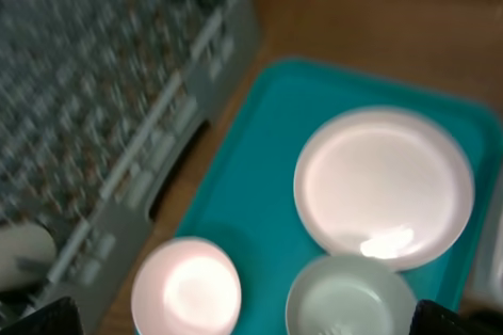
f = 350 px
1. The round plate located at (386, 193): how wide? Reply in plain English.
Just about 185 millimetres.
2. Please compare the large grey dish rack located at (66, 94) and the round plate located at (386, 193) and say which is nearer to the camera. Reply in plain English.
That's the round plate.
